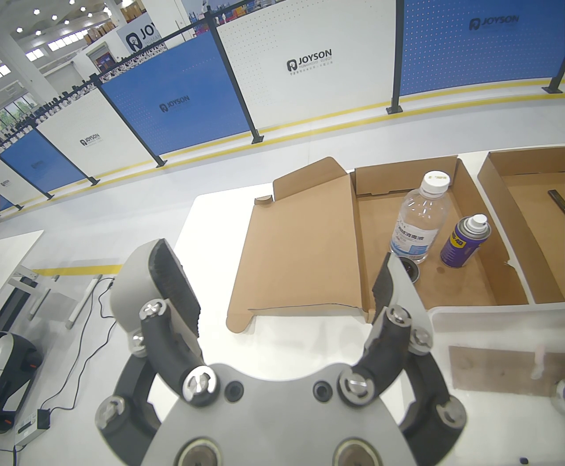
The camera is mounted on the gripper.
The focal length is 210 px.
From the camera's point of view, which is nearer: the blue spray can @ (465, 243) or the surface at (252, 46)?
blue spray can @ (465, 243)
What's the camera's distance to the surface at (324, 284) (inches)?
14.4
Camera-to-surface at (92, 308) range (inches)?
62.6
Estimate the distance from the camera to the surface at (368, 263). In inches, please.
16.2
Calculate the distance from the surface at (374, 358) to the blue spray can @ (465, 243). In inches, please.
13.4
